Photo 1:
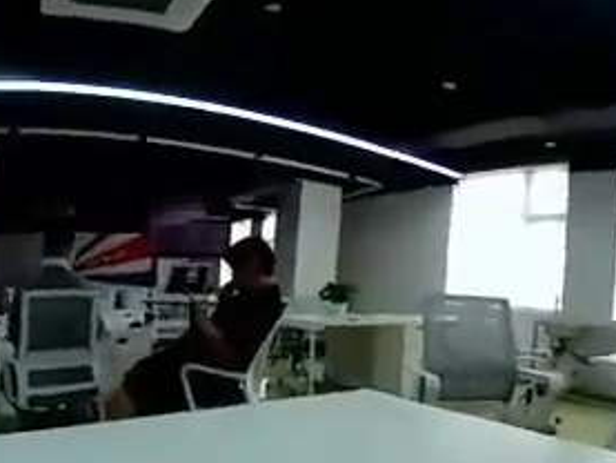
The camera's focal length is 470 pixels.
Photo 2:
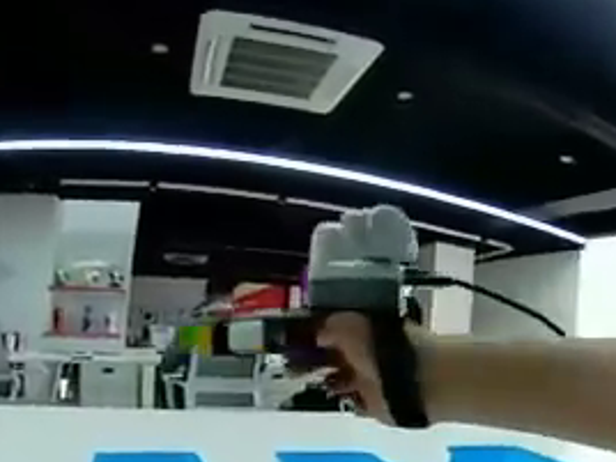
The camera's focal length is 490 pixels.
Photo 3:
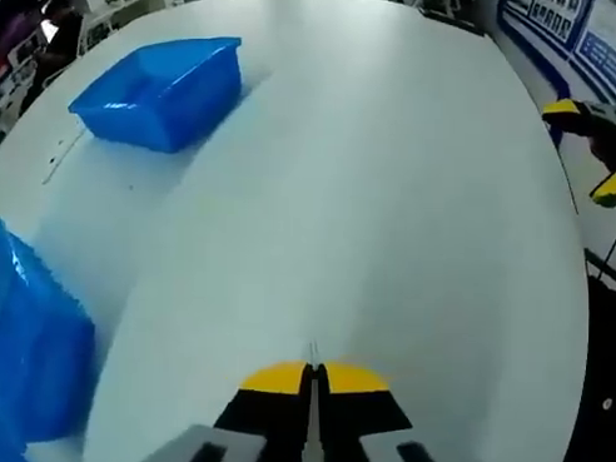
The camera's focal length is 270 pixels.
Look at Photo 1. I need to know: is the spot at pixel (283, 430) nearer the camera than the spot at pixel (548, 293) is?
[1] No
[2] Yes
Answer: [2] Yes
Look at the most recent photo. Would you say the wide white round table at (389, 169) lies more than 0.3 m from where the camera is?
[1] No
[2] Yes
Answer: [1] No
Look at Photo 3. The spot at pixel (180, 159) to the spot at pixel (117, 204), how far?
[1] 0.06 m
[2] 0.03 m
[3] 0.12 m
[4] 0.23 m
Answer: [1] 0.06 m
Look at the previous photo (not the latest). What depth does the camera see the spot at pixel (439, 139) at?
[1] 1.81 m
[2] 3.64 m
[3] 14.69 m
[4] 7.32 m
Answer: [2] 3.64 m
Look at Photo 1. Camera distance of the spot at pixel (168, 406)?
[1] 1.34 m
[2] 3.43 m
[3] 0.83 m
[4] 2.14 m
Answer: [4] 2.14 m
